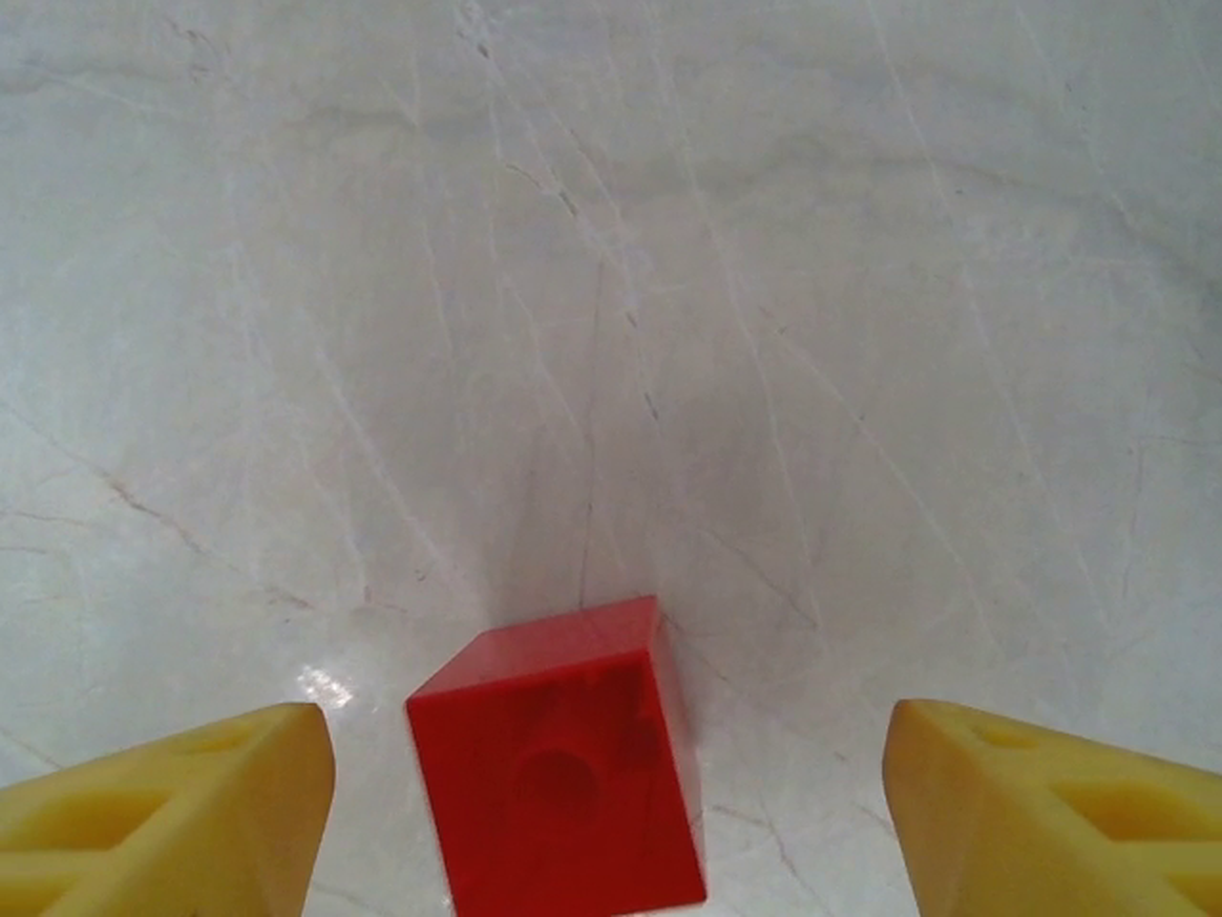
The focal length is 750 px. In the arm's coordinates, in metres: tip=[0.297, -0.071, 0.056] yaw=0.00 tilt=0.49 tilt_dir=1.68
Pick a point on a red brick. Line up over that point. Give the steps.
Red brick: at (558, 784)
Spot straight below the gripper: (606, 744)
Error right in the image: about -0.006 m
Error up in the image: about -0.004 m
Image right, in the arm's axes = (cos(yaw), sin(yaw)) = (cos(0.00), sin(0.00)) = (1.000, 0.000)
Image up, in the arm's axes = (-sin(yaw), cos(yaw)) = (0.000, 1.000)
Move = error right * image right + error up * image up = -0.006 * (1.000, 0.000) + (-0.004) * (0.000, 1.000) = (-0.006, -0.004) m
New position = tip + move = (0.297, -0.071) + (-0.006, -0.004) = (0.291, -0.075) m
Distance to move = sqrt((-0.006)^2 + (-0.004)^2) = 0.007 m
Lined up before the move (within 0.02 m)? 0.007 < 0.02, so yes
